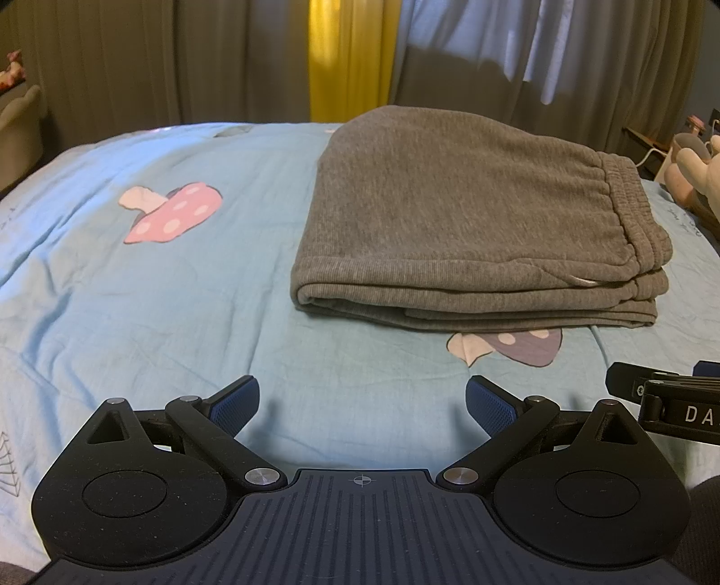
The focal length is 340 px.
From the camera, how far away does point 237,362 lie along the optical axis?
207mm

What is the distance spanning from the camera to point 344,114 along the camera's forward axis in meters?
1.198

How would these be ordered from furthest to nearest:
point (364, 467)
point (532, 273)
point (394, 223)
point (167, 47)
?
point (167, 47) > point (394, 223) > point (532, 273) > point (364, 467)

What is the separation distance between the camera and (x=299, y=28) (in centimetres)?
95.1

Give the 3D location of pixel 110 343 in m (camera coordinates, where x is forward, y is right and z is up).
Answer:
(0.200, -0.194, -0.037)

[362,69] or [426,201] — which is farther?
[362,69]

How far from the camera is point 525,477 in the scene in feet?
0.182

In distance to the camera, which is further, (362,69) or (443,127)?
(362,69)

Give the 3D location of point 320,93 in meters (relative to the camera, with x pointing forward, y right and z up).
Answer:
(1.171, -0.174, 0.819)

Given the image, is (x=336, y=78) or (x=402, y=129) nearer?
(x=402, y=129)

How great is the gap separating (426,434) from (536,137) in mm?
315

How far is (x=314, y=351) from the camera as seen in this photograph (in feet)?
0.726

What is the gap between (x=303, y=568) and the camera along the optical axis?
0.124 feet

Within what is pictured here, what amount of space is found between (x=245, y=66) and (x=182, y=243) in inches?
46.67

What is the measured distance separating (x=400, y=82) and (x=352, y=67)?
0.207 metres

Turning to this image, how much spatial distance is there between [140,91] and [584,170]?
159.8 centimetres

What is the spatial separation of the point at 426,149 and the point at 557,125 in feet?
4.469

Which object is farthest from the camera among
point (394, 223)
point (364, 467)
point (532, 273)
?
point (394, 223)

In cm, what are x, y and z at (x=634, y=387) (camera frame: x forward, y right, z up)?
(12.6, 14.2, -4.9)

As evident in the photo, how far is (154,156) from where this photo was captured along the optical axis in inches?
16.12

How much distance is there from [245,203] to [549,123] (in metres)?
1.460

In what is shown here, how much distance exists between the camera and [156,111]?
3.564 feet

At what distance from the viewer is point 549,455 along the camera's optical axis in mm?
61
